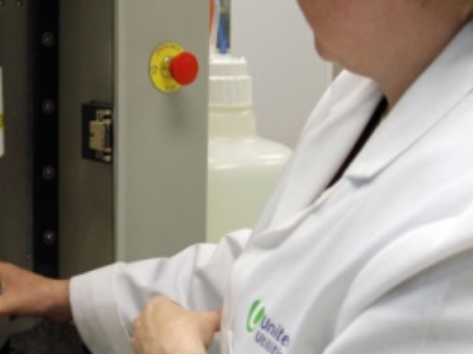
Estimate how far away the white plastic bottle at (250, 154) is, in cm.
152.2
